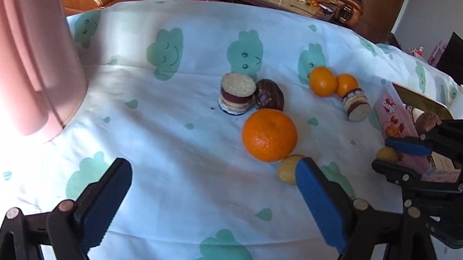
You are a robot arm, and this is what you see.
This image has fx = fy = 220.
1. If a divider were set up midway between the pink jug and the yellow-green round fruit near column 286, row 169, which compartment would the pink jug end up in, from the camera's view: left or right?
left
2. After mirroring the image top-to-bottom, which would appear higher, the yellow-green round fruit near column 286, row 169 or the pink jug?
the yellow-green round fruit
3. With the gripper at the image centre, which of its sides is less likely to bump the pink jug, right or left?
right
